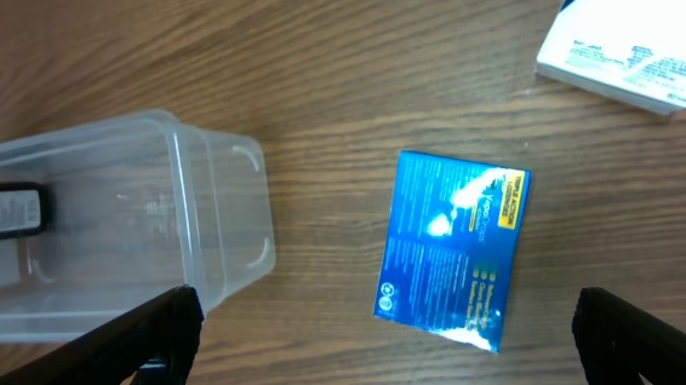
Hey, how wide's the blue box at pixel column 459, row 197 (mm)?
78 mm
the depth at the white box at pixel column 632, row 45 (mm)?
203 mm
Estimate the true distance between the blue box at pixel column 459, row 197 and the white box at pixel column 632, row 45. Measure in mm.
123 mm
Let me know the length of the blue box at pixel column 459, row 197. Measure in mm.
109 mm
